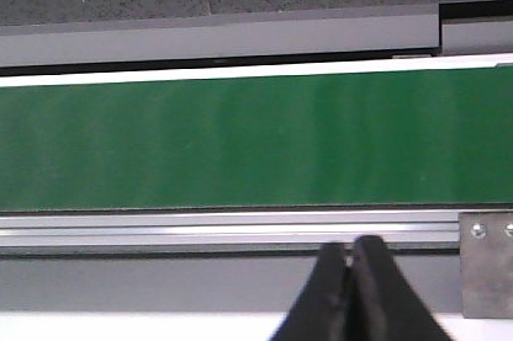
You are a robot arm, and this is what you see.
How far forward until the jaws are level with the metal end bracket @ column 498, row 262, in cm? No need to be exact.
16cm

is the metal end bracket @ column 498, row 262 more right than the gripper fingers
Yes

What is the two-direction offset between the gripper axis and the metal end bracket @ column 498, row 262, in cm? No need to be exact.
Right by 7cm; down by 10cm

